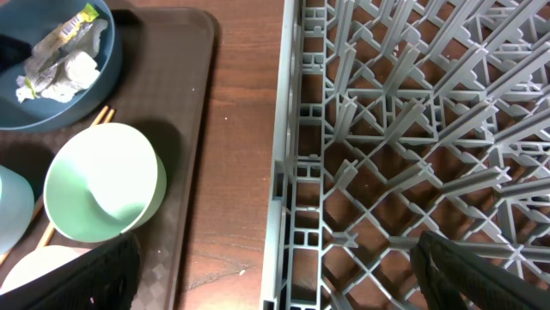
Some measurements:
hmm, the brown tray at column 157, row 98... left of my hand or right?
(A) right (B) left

B

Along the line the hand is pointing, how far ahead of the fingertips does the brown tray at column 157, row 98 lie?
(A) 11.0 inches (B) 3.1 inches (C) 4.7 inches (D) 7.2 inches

A

